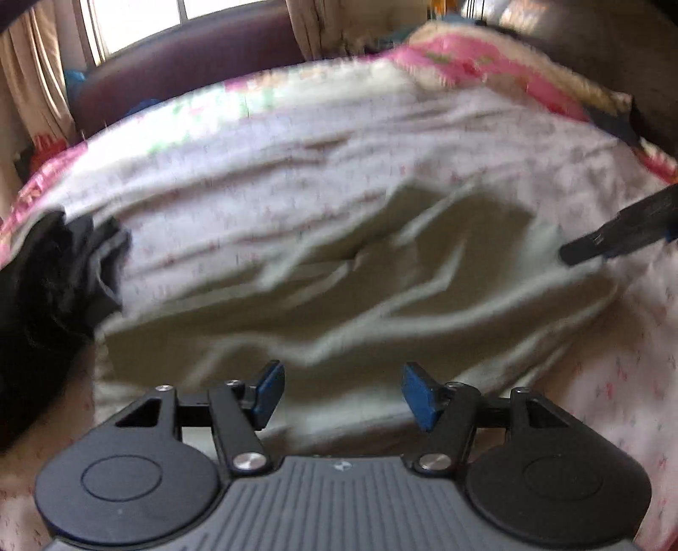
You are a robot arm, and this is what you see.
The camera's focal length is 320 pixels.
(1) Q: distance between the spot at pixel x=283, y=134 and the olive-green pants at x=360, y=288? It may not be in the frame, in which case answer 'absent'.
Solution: 36.8 centimeters
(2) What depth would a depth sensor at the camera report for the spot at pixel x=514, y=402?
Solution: 8.4 centimeters
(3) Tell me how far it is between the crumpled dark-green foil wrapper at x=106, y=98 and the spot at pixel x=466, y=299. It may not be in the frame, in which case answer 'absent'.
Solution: absent
